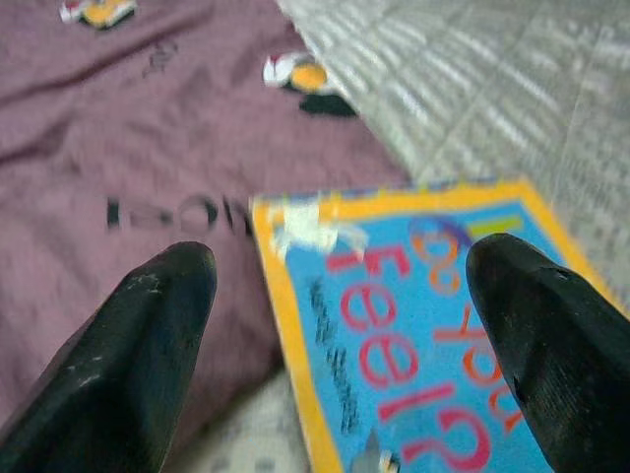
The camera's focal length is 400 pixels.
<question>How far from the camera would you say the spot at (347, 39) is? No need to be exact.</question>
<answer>approx. 51 cm</answer>
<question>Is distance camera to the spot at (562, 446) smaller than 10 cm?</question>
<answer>yep</answer>
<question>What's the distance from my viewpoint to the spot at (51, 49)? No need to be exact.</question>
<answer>approx. 41 cm</answer>
